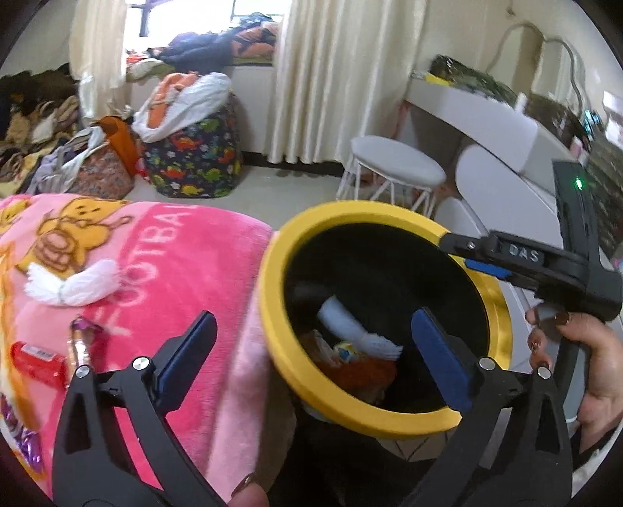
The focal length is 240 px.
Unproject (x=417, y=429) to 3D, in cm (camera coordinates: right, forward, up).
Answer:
(6.8, 11.0, -11.7)

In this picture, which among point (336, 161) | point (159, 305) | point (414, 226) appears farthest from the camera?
point (336, 161)

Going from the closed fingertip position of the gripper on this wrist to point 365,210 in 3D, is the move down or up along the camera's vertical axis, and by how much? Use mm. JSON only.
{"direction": "up", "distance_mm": 81}

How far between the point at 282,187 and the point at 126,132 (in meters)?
1.10

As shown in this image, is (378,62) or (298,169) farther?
(298,169)

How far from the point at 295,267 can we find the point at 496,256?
179 mm

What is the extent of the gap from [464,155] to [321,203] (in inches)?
29.94

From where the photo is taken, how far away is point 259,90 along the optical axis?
1.07 m

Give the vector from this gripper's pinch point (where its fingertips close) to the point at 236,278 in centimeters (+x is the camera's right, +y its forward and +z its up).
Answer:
(-7.2, 9.3, 0.6)

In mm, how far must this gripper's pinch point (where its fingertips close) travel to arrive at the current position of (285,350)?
39

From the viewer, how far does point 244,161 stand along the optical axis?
1377 mm

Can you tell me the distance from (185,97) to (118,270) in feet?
2.94

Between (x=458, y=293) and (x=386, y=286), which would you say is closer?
(x=458, y=293)

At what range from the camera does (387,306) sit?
1.140 ft

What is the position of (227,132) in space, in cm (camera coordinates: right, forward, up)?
(-39.1, 97.9, 53.7)

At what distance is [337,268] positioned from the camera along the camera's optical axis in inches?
12.36

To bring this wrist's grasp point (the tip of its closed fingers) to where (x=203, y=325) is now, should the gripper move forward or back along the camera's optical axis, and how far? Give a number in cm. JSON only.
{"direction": "back", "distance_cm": 3.5}

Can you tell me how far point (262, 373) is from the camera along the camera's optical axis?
0.17 meters

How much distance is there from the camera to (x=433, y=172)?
676 millimetres

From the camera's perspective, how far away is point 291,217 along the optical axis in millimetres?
1108

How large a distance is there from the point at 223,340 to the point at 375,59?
1226 millimetres

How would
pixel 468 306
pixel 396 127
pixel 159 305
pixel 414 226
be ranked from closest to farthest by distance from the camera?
pixel 159 305 → pixel 468 306 → pixel 414 226 → pixel 396 127

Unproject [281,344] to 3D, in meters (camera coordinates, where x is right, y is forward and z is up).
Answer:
(-0.020, 0.148, -0.063)

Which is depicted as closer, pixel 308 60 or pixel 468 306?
pixel 468 306

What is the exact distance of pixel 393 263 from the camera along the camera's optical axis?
12.70 inches

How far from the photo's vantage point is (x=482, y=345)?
7.59 inches

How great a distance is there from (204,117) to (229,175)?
35.3 centimetres
